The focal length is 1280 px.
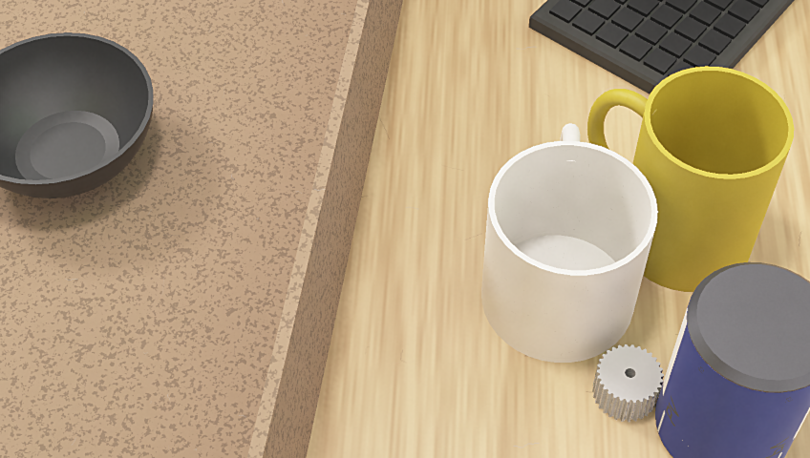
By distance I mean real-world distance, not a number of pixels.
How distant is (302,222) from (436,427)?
161 millimetres

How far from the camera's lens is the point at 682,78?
0.721 meters

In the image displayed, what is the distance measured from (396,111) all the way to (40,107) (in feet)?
0.759

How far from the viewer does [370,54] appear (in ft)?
2.521

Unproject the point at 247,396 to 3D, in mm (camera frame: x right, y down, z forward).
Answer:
(-88, 94, 719)

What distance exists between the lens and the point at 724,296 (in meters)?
0.630

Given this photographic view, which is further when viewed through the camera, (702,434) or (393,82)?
(393,82)

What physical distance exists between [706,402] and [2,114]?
1.553 feet

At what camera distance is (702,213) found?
700mm

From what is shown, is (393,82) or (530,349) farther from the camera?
(393,82)

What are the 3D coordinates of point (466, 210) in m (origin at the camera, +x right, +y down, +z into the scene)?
(0.038, -0.012, 0.799)

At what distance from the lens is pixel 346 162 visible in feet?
2.367

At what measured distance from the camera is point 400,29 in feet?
2.924

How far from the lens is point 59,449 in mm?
701

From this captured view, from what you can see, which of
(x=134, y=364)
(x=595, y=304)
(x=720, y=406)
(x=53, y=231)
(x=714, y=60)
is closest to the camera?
(x=720, y=406)

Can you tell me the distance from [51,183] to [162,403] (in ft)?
0.480

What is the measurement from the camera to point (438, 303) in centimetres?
75.8
